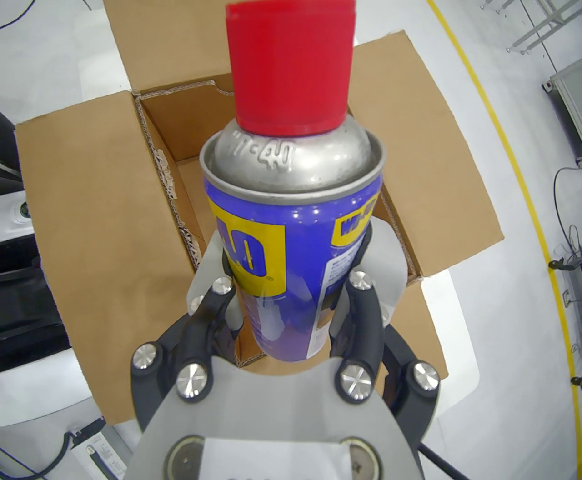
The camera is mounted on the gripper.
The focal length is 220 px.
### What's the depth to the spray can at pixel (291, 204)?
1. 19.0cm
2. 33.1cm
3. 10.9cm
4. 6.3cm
4.

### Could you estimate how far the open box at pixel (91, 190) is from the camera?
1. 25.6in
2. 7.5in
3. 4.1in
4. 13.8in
2.

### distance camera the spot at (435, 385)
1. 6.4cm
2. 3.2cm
1.

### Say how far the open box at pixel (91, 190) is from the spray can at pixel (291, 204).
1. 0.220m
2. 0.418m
1.

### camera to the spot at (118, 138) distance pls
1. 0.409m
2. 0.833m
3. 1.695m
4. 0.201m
4.

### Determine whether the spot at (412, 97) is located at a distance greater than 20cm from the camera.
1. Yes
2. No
1.

